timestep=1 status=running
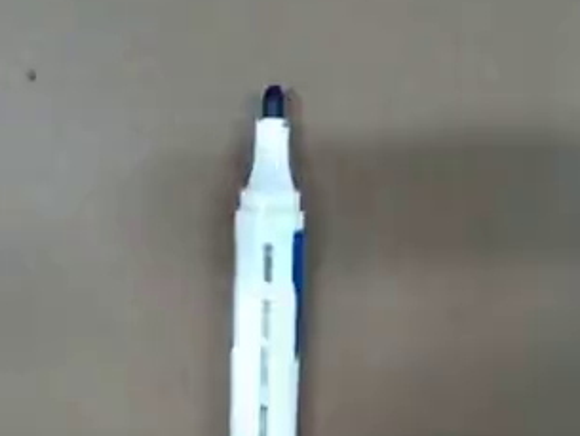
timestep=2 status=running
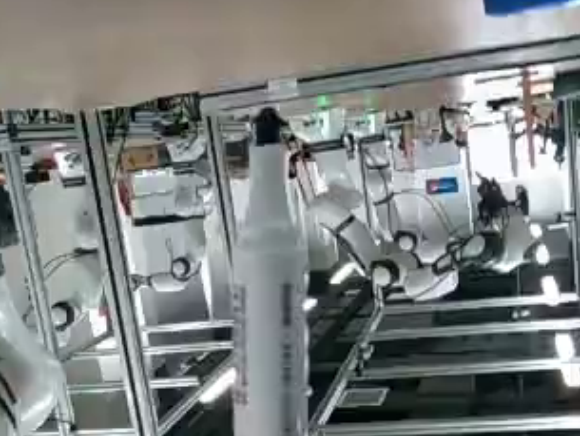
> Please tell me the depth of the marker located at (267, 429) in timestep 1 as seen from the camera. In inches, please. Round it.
6 in
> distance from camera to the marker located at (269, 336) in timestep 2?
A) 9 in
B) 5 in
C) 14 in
B) 5 in
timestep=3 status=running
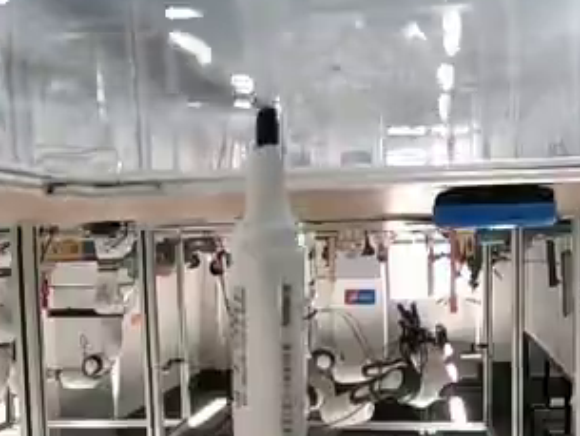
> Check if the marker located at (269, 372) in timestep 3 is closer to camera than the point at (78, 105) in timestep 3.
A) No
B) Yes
B) Yes
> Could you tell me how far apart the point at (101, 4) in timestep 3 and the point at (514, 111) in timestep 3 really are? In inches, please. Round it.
5 in
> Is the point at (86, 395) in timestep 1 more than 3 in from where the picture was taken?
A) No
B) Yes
B) Yes
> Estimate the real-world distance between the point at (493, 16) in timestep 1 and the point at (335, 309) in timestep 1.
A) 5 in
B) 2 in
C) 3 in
C) 3 in
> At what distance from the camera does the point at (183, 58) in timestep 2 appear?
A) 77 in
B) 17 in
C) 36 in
C) 36 in
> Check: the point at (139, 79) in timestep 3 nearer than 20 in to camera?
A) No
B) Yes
B) Yes
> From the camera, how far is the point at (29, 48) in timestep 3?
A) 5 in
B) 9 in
A) 5 in
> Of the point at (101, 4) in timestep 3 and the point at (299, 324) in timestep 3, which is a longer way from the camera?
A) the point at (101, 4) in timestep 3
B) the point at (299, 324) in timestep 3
B) the point at (299, 324) in timestep 3
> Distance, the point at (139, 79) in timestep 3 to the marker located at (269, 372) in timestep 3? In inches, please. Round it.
3 in
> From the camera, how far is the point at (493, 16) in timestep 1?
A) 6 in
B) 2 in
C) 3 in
A) 6 in
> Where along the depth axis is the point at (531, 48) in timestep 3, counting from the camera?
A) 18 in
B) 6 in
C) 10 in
B) 6 in
